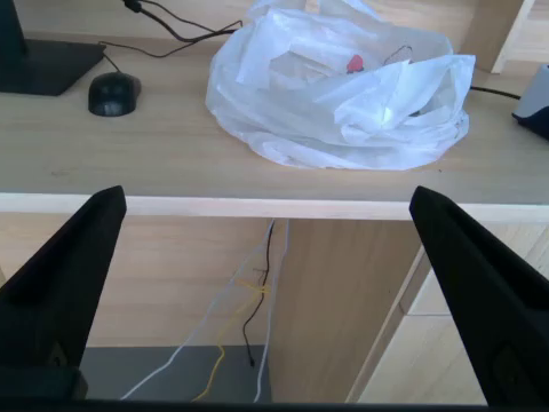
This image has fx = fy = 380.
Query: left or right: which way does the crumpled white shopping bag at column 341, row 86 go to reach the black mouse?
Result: left
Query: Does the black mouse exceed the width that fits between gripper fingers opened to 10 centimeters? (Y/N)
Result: N
